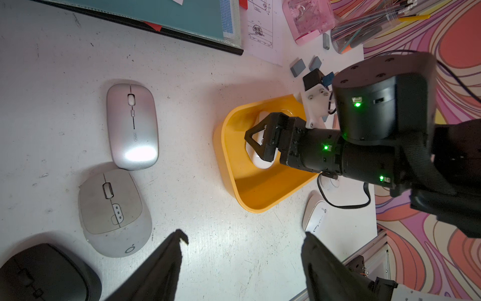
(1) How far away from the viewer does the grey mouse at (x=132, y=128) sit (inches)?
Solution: Close to 8.7 inches.
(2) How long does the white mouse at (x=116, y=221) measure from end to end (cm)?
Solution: Best guess, 10.2 centimetres.
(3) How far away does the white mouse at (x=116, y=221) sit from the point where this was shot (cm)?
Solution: Around 19.7 centimetres.
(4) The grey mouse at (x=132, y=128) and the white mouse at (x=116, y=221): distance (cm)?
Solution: Best guess: 10.8 centimetres.
